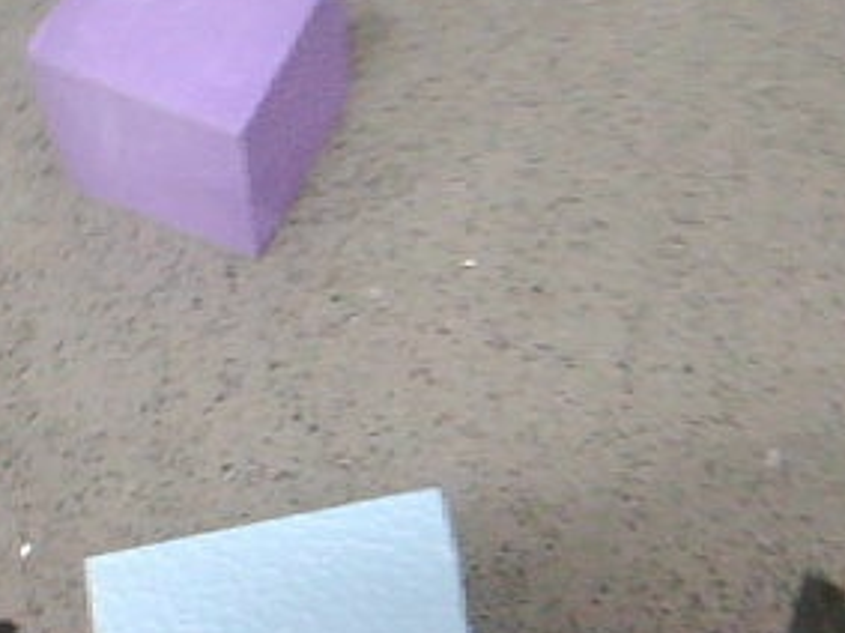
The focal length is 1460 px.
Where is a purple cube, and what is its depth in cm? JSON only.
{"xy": [192, 55], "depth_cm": 35.5}
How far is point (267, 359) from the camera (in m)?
0.387
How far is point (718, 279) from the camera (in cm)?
39.9
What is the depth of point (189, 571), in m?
0.236
